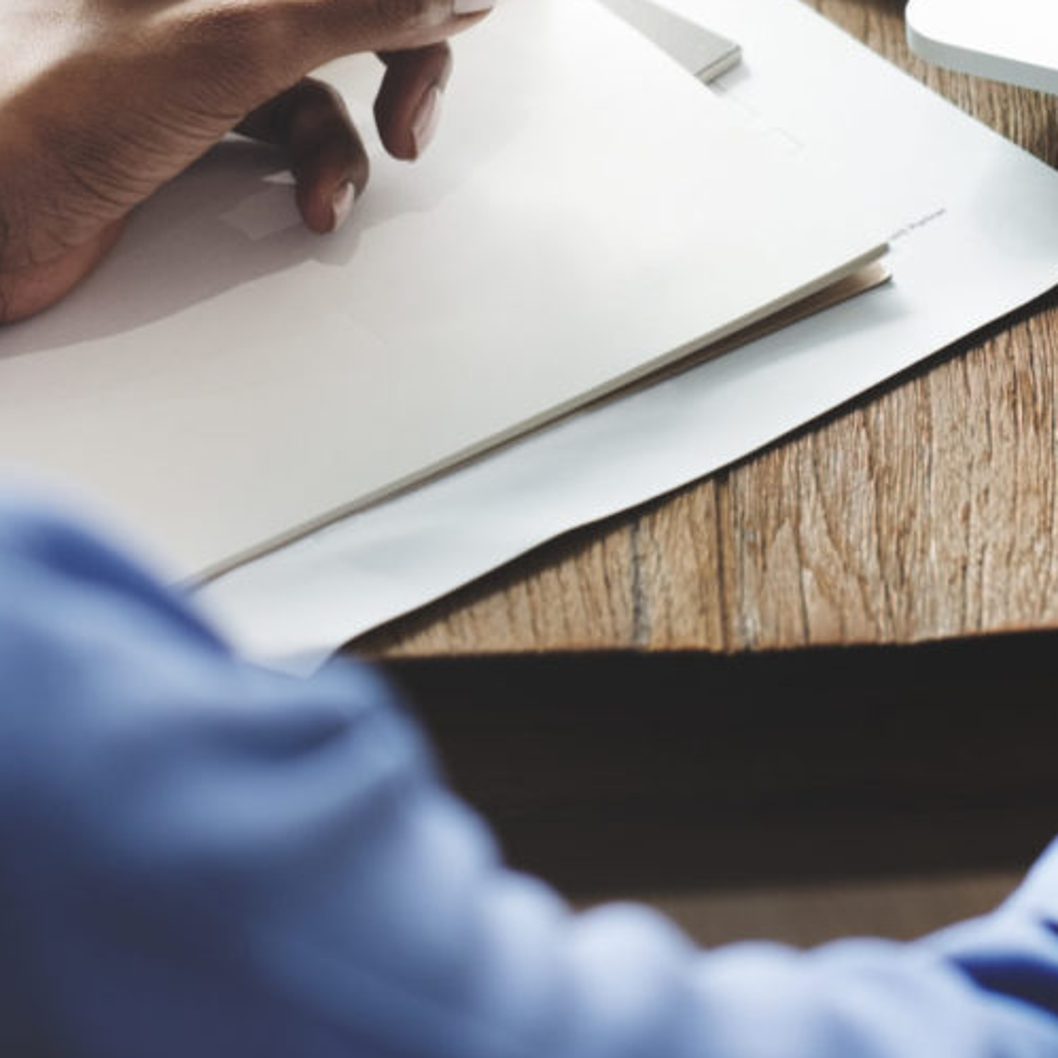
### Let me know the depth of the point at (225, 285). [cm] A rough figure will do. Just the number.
62

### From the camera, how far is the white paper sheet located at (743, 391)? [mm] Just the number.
603

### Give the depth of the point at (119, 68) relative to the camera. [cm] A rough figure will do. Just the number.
60

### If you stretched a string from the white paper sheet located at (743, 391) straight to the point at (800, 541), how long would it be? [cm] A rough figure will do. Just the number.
4

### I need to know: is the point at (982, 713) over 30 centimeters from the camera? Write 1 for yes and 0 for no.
1

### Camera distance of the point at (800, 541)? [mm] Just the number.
581

